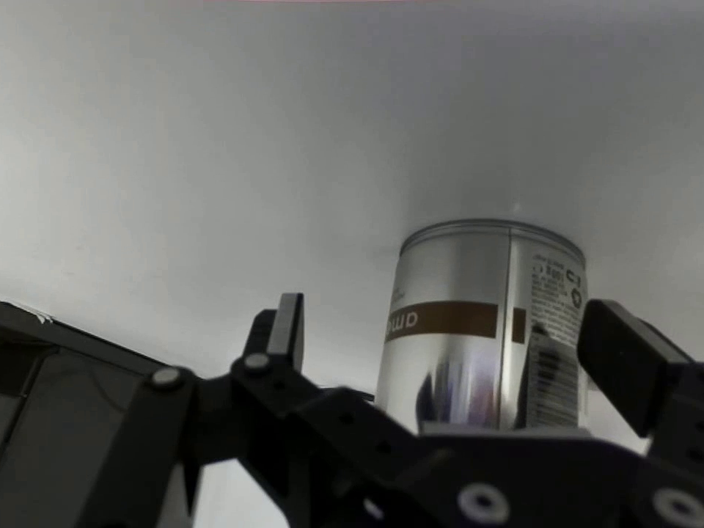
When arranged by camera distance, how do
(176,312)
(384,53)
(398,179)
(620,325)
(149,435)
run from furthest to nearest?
(176,312) > (398,179) > (620,325) > (384,53) > (149,435)

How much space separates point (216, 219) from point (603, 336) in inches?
6.21

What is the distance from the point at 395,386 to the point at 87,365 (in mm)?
488

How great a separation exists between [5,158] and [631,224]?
24.4cm

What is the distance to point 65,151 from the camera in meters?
0.192

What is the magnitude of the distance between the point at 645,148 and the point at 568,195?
0.028m

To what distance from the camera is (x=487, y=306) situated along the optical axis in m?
0.167

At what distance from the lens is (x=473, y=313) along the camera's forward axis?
6.56 inches

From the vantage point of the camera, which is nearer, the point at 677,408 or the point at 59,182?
the point at 677,408

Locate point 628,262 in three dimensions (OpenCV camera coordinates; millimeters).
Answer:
(102, 0, 192)

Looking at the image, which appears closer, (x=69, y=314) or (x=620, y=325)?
(x=620, y=325)

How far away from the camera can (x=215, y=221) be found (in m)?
0.225

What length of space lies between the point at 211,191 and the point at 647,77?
149 mm

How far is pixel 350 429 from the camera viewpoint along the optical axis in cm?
8.9

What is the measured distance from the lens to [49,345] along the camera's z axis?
1.685ft

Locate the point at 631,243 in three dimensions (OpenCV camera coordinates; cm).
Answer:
(9.7, -0.7, 18.0)

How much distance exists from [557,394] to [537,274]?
0.130 ft

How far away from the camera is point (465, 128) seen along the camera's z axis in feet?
0.461

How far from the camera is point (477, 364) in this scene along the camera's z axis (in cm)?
15.8

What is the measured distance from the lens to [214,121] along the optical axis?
0.516 ft

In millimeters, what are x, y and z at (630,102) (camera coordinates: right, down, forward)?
(66, -38, 123)

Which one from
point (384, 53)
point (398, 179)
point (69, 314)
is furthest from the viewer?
point (69, 314)

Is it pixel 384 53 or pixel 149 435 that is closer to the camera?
pixel 149 435
